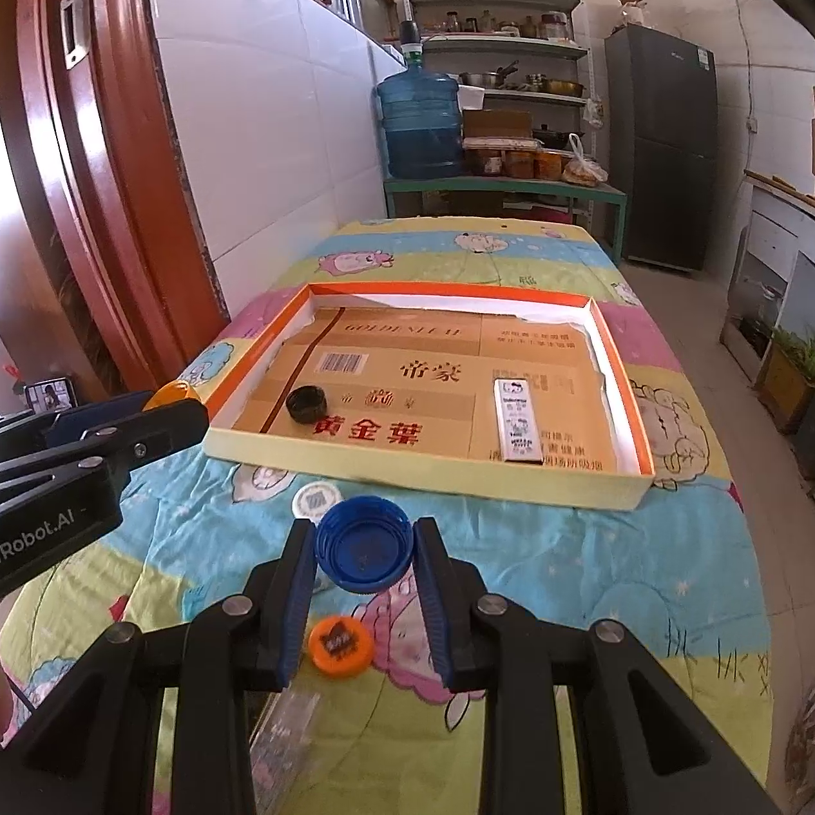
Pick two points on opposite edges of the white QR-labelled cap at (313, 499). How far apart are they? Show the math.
Physical size ≈ 2.9 cm
Opposite edges: (295, 516), (332, 484)
Apparent size = √((332 - 295)² + (516 - 484)²) = 49 px
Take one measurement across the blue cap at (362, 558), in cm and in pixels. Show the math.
Physical size ≈ 3.1 cm
Opposite edges: (359, 594), (368, 495)
Apparent size = √((368 - 359)² + (594 - 495)²) = 99 px
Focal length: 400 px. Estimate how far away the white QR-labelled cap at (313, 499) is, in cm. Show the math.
Distance = focal length · physical size / apparent size = 400 · 2.9 / 49 = 23.7 cm
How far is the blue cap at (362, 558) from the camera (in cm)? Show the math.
Distance = focal length · physical size / apparent size = 400 · 3.1 / 99 = 12.5 cm
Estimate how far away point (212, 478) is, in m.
0.264
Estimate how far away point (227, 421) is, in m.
0.297
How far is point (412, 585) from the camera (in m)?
0.192
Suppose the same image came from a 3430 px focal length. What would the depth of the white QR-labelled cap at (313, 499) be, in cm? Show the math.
Distance = focal length · physical size / apparent size = 3430 · 2.9 / 49 = 203.0 cm
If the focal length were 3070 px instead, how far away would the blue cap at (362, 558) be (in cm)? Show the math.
Distance = focal length · physical size / apparent size = 3070 · 3.1 / 99 = 96.1 cm
